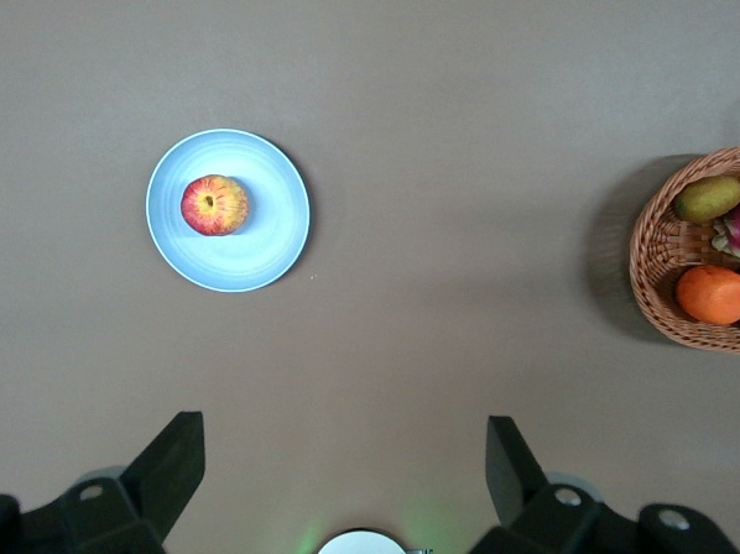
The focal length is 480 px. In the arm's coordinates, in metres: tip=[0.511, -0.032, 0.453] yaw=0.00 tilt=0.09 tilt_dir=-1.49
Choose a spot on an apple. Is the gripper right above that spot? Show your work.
Apple: pixel (214, 204)
Spot straight below the gripper: (365, 249)
Error right in the picture ≈ -0.168 m
Error up in the picture ≈ 0.065 m
Picture right, in the arm's axes = (cos(yaw), sin(yaw)) = (cos(0.00), sin(0.00)) = (1.000, 0.000)
Picture up, in the arm's axes = (-sin(yaw), cos(yaw)) = (0.000, 1.000)
Move = error right · picture right + error up · picture up = -0.168 · (1.000, 0.000) + 0.065 · (0.000, 1.000) = (-0.168, 0.065) m
Target = tip + move = (0.511, -0.032) + (-0.168, 0.065) = (0.343, 0.033) m
Length of the move = √((-0.168)² + 0.065²) = 0.180 m
Lined up (within 0.02 m)? 0.180 ≥ 0.02, so no
